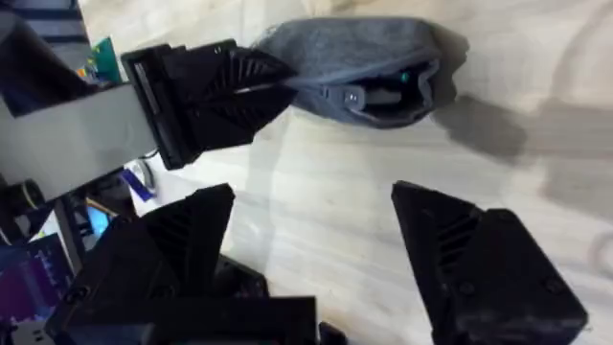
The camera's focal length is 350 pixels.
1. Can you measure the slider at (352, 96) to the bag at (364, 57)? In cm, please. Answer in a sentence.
Taking depth into account, the slider at (352, 96) and the bag at (364, 57) are 2.9 cm apart.
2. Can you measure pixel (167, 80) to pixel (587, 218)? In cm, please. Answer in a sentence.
Taking depth into account, pixel (167, 80) and pixel (587, 218) are 33.4 cm apart.
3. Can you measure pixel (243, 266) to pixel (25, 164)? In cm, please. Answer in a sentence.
Taking depth into account, pixel (243, 266) and pixel (25, 164) are 47.4 cm apart.
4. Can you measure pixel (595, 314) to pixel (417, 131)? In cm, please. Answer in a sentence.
Taking depth into account, pixel (595, 314) and pixel (417, 131) are 19.6 cm apart.
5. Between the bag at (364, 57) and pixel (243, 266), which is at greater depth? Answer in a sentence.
Between the bag at (364, 57) and pixel (243, 266), the greater distance from the camera belongs to pixel (243, 266).
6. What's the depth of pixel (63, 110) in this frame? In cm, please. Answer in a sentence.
From the look of it, pixel (63, 110) is 24.0 cm from the camera.
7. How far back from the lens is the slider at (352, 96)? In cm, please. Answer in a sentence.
From the viewpoint of this photo, the slider at (352, 96) is 26.4 cm away.
